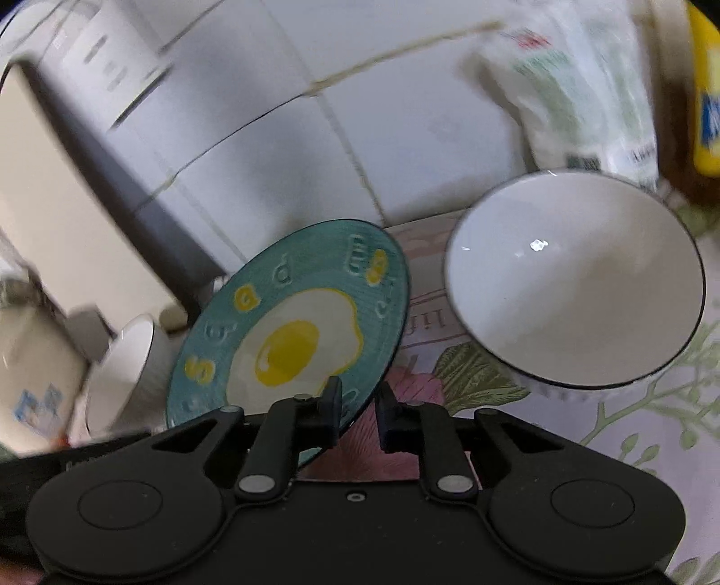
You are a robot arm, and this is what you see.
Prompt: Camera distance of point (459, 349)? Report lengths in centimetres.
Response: 17.7 centimeters from the camera.

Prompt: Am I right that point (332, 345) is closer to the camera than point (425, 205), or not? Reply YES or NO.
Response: YES

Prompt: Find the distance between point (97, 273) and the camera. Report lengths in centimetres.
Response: 28.6 centimeters or so.

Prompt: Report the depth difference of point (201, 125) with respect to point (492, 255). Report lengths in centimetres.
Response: 6.2 centimeters farther.

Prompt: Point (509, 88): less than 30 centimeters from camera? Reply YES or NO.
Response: YES

